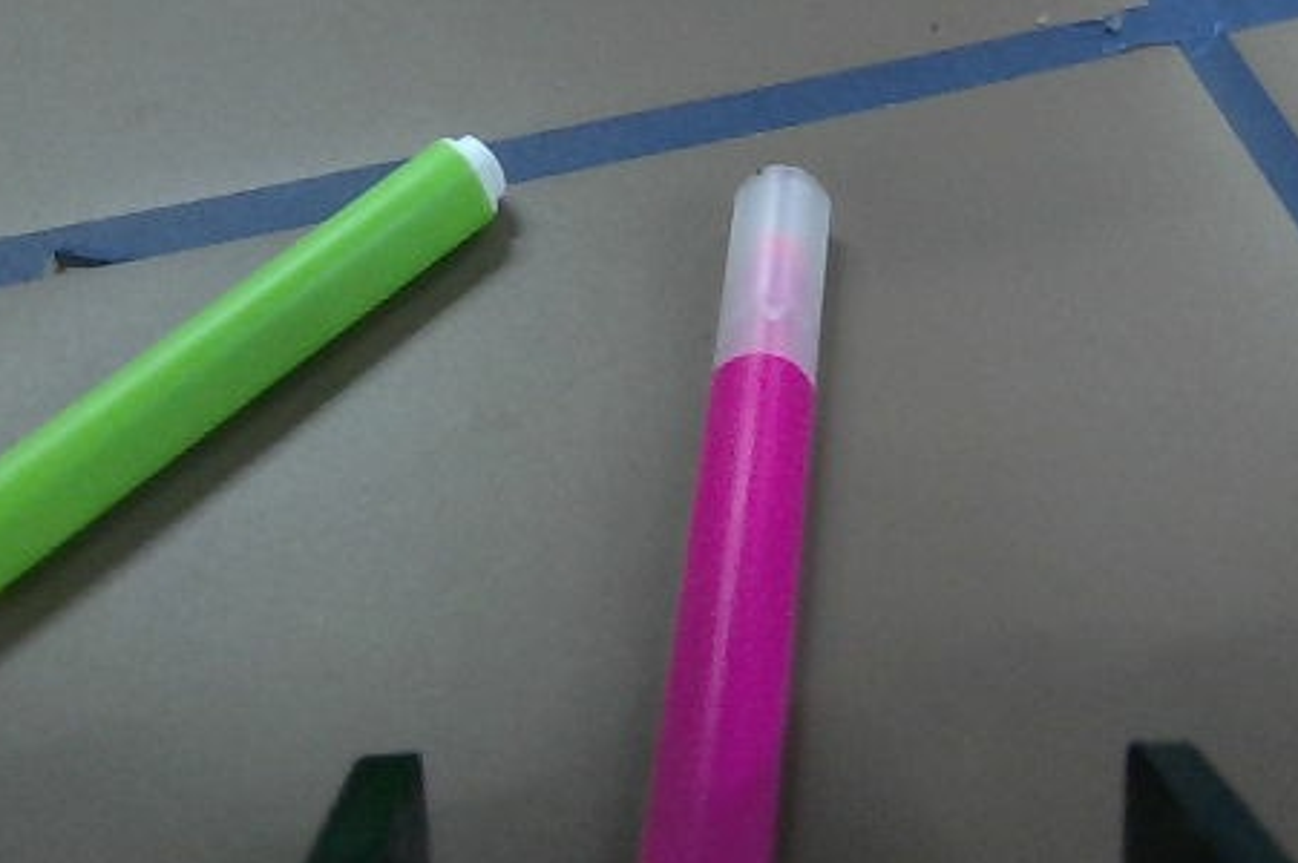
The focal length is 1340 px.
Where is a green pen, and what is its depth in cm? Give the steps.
Position in the image: (27, 501)
Opposite edges: (72, 403), (134, 486)
Size in the image = sqrt((134 - 72)**2 + (486 - 403)**2) = 104 px
Actual size ~ 1.5 cm
Depth = focal length * actual size / size in the image = 1340 * 1.5 / 104 = 19.3 cm
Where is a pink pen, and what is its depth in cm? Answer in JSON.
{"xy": [706, 855], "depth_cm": 15.7}
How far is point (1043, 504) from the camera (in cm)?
19.4
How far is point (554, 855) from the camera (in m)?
0.169
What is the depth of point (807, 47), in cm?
24.6
